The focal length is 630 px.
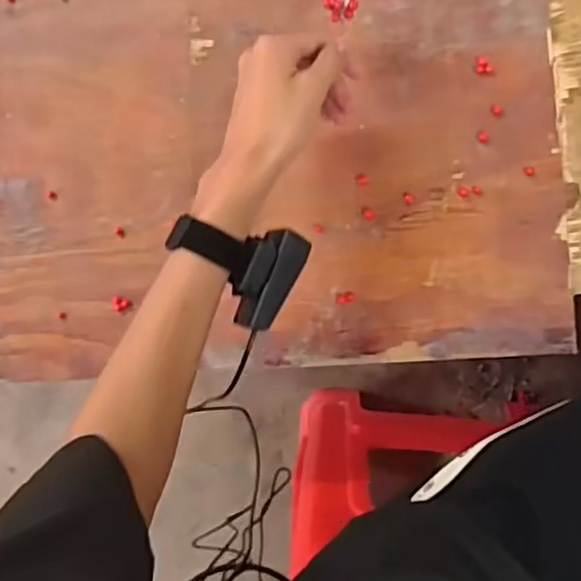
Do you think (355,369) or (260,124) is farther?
(355,369)

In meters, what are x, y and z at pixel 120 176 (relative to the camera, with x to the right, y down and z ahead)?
(-0.152, -0.103, 0.561)

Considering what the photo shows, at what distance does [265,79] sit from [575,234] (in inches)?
11.25

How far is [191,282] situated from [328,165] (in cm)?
19.5

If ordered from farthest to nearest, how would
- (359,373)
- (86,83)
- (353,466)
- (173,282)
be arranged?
1. (359,373)
2. (353,466)
3. (86,83)
4. (173,282)

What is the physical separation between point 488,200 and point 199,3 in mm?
308

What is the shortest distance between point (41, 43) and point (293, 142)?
31.4cm

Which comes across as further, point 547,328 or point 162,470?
point 547,328

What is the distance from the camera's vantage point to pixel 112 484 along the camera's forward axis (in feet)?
1.148

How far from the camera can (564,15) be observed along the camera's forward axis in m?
0.508

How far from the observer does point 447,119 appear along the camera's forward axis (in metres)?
0.519

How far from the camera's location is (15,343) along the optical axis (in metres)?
0.579

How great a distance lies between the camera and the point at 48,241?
57.8 centimetres

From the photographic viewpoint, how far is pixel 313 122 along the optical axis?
0.424 meters

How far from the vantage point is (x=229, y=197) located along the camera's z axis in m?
0.404

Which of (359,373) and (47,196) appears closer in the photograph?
(47,196)

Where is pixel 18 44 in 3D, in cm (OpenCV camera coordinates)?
(-25.6, -23.2, 58.2)

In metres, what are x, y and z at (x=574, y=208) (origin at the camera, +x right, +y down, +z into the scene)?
(0.232, -0.067, 0.512)

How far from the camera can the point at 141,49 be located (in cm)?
55.6

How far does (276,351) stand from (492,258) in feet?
0.644

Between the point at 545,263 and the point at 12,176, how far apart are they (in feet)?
1.570

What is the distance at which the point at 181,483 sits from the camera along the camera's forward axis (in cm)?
102.5

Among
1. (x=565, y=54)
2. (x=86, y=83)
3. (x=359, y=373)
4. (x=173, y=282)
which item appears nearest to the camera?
(x=173, y=282)
